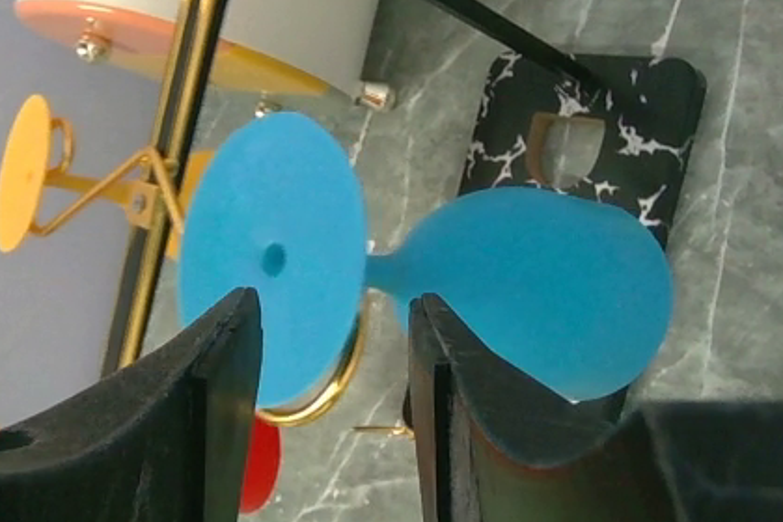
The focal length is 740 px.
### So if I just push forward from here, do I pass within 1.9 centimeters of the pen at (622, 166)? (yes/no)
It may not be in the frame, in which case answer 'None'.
None

### The blue foot disc at (271, 260): nearer than 7.8 centimeters to the end effector's fingertips? (yes/no)
It may not be in the frame, in which case answer 'None'.
Yes

